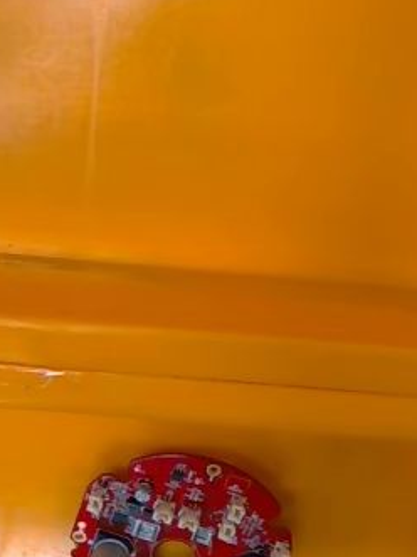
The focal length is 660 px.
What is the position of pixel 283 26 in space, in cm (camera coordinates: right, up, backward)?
(2.6, 8.9, -24.1)

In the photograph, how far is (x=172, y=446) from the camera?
0.274 meters

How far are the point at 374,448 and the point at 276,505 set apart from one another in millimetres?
48

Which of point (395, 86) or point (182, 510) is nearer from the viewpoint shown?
point (395, 86)

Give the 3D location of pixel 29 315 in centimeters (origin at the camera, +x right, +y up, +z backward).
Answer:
(-5.5, -1.1, -20.1)

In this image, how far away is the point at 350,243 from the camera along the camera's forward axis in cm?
25.9

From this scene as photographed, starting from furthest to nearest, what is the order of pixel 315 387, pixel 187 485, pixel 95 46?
1. pixel 187 485
2. pixel 95 46
3. pixel 315 387

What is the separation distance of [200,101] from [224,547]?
182 mm

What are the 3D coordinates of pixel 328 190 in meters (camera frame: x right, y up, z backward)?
(0.046, 0.033, -0.255)

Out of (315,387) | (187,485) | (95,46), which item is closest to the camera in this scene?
(315,387)

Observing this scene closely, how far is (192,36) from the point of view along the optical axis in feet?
0.793

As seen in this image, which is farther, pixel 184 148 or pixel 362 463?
pixel 362 463

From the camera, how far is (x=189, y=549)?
283mm

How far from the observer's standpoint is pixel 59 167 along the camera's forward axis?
0.251m

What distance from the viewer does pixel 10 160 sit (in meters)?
0.250

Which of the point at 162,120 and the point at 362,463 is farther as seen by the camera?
the point at 362,463

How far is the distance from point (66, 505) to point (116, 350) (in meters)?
0.117

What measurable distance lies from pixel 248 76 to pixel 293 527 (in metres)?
0.188

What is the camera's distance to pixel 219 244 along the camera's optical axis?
25.8cm

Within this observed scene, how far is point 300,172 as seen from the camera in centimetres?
25.3

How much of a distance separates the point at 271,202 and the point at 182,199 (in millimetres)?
34

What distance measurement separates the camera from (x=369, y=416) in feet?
0.674

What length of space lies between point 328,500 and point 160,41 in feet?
0.649
